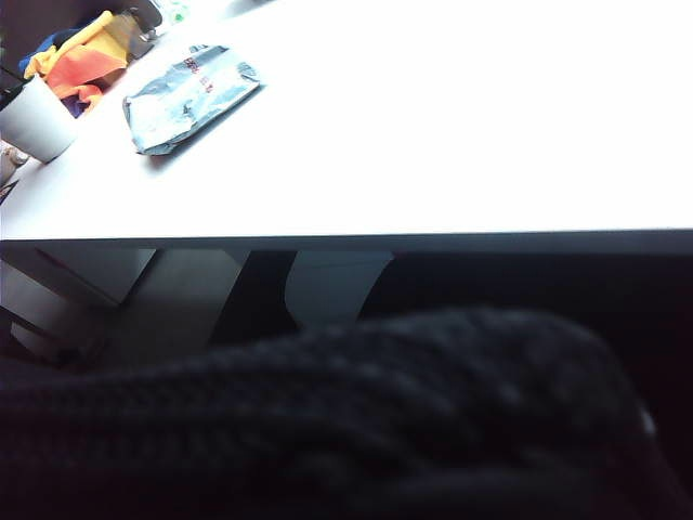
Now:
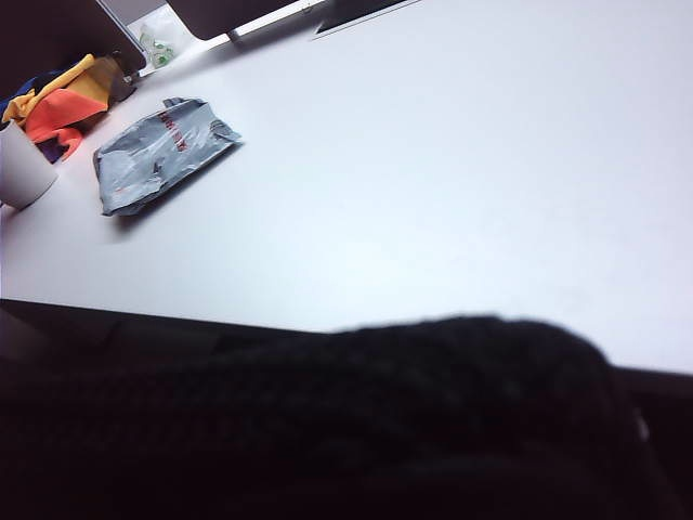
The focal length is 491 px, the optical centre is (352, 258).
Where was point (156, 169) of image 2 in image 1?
[186, 110]
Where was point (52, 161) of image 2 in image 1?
[75, 116]
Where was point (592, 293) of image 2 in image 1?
[616, 176]
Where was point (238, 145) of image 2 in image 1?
[263, 86]
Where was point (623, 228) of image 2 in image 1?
[644, 120]
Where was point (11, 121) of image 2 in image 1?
[35, 76]
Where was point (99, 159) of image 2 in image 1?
[128, 104]
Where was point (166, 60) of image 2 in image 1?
[182, 16]
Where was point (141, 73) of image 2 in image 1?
[157, 30]
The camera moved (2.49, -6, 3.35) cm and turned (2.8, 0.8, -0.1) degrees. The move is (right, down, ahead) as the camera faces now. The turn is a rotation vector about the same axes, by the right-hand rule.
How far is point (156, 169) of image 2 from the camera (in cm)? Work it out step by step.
Same point in image 1: (186, 110)
Lens distortion: small
With the camera's turn undone = (186, 110) rotated by (-2.8, -0.8, 0.1) degrees = (181, 135)
Shift in y = 135 - 169 = -34 px
Pixels from centre = 135 - 258 = -123 px
Depth = (focal length * move down - pixels from centre * move ahead) / shift = (491 * (-6) - (-123) * 3.35) / (-34) = (-2946 - (-412.05)) / (-34) = -2533.95 / (-34) = 74.5 cm
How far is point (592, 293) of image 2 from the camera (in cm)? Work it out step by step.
Same point in image 1: (616, 176)
Lens distortion: small
With the camera's turn undone = (616, 176) rotated by (-2.8, -0.8, 0.1) degrees = (606, 201)
Shift in y = 201 - 293 = -92 px
Pixels from centre = 201 - 258 = -57 px
Depth = (focal length * move down - pixels from centre * move ahead) / shift = (491 * (-6) - (-57) * 3.35) / (-92) = (-2946 - (-190.95)) / (-92) = -2755.05 / (-92) = 29.9 cm
